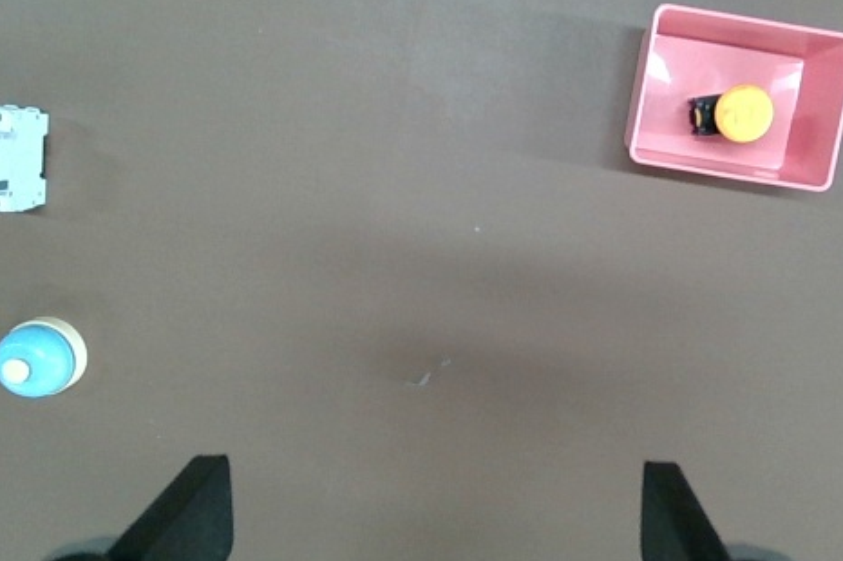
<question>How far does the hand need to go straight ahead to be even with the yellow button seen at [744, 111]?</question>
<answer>31.5cm</answer>
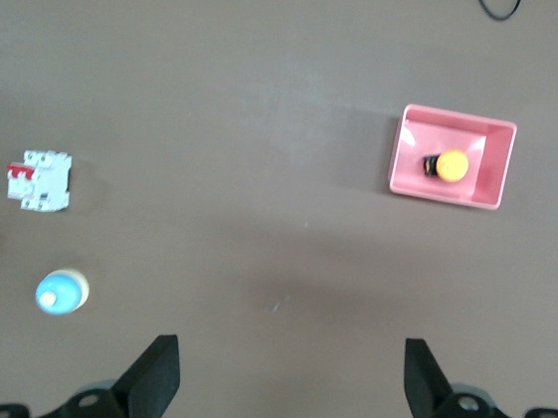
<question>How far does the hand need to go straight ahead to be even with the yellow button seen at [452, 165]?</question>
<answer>31.6cm</answer>
